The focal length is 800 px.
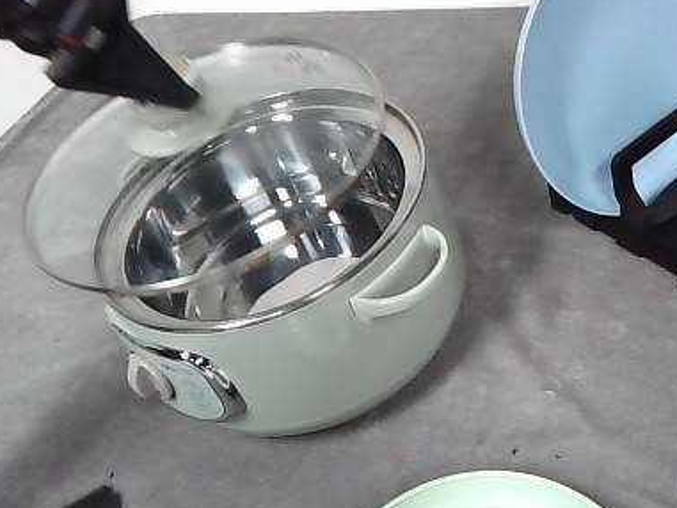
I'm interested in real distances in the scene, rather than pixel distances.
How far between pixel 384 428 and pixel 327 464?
0.151 feet

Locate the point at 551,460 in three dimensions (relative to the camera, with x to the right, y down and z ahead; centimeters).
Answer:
(13.5, 13.1, 49.2)

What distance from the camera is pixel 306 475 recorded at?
21.46 inches

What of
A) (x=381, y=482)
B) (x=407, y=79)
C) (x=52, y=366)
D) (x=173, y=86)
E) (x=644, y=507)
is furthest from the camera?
(x=407, y=79)

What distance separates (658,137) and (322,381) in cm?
29.5

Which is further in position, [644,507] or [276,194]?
[276,194]

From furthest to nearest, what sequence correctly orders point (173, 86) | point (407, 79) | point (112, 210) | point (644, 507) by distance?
point (407, 79) → point (112, 210) → point (173, 86) → point (644, 507)

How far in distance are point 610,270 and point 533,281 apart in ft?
0.186

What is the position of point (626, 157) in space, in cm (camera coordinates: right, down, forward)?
(20.2, -6.8, 55.9)

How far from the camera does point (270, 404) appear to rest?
515mm

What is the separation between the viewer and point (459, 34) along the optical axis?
88.0 cm

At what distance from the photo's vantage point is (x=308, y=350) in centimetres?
48.7

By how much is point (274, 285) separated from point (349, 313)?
0.169 meters

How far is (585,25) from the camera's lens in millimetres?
567

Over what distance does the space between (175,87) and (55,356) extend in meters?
0.292

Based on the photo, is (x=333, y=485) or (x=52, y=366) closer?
(x=333, y=485)

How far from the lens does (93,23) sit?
48.7cm

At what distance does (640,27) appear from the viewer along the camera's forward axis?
1.911ft

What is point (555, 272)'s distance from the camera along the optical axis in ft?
1.971

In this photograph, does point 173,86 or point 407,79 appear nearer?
point 173,86

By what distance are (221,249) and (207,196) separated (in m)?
0.041

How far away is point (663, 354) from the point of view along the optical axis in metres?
0.520

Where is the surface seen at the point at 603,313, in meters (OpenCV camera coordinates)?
(0.189, 0.042, 0.559)
